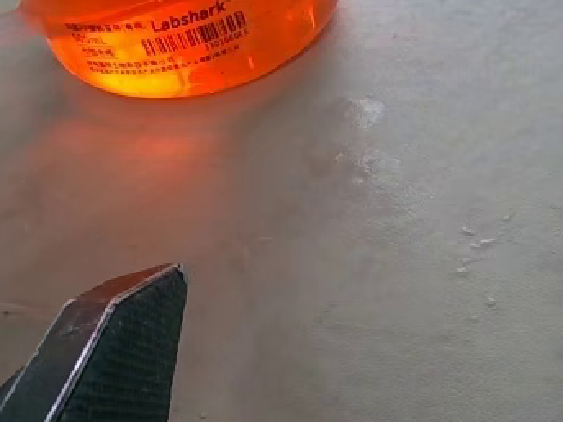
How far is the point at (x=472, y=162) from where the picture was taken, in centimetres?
13.6cm

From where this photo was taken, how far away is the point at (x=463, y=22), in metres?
0.168m

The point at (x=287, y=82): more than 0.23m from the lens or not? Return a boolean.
false

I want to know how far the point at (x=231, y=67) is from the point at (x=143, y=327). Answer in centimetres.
9.1cm

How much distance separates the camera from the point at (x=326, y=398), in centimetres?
10.8cm

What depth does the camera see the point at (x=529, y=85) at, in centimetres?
14.8cm

